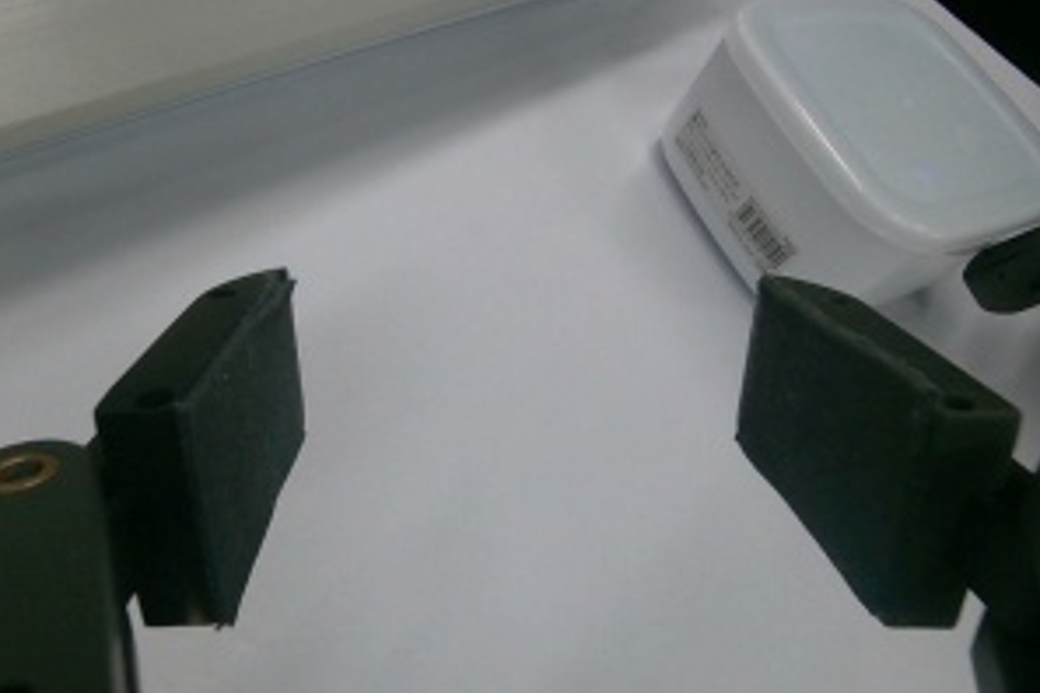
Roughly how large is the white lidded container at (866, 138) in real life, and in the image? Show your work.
Real size ≈ 11.4 cm
Edges: (756, 2), (938, 276)
Size in pixels = √((938 - 756)² + (276 - 2)²) = 329 px
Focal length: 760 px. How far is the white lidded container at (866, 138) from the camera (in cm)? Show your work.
Distance from the camera = focal length · real size / size in pixels = 760 · 11.4 / 329 = 26.3 cm
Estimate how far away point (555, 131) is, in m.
0.300
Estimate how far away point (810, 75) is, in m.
0.255
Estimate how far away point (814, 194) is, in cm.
24.6
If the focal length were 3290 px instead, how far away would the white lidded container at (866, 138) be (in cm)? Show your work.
Distance from the camera = focal length · real size / size in pixels = 3290 · 11.4 / 329 = 114.0 cm
